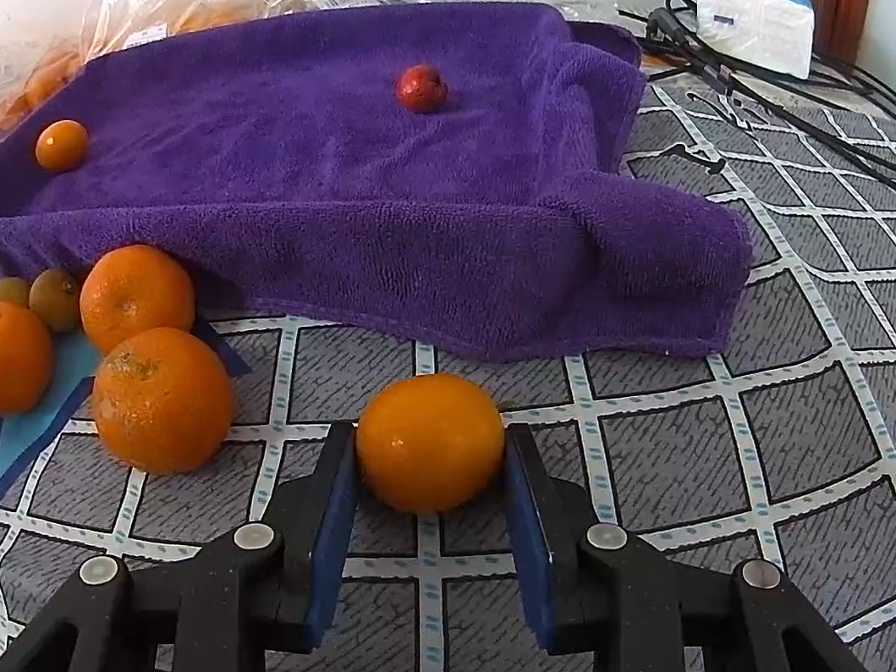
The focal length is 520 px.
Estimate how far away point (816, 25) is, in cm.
36.3
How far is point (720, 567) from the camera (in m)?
0.099
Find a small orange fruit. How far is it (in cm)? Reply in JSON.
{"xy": [63, 145], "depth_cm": 23.7}
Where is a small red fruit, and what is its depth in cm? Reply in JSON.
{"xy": [422, 87], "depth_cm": 22.7}
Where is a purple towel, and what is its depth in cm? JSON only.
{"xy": [336, 187], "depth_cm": 20.0}
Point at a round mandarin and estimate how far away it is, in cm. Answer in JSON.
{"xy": [431, 449], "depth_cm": 10.0}
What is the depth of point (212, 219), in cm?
14.7
